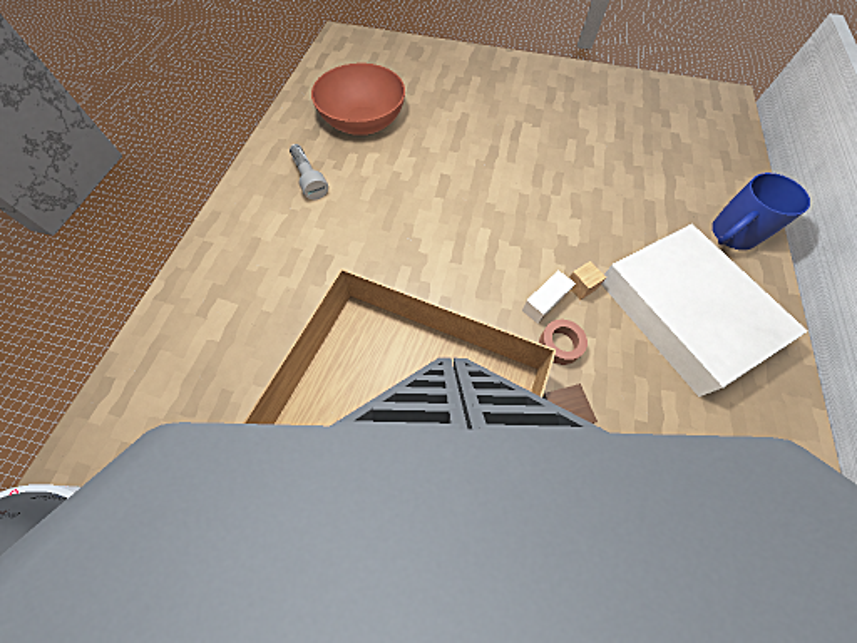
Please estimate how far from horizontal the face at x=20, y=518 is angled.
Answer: roughly 87 deg
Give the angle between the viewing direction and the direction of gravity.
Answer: roughly 26 deg
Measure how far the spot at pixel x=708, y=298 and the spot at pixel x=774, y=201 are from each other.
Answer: roughly 20.6 cm
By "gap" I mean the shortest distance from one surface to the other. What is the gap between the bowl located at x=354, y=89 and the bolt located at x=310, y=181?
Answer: roughly 5.7 cm
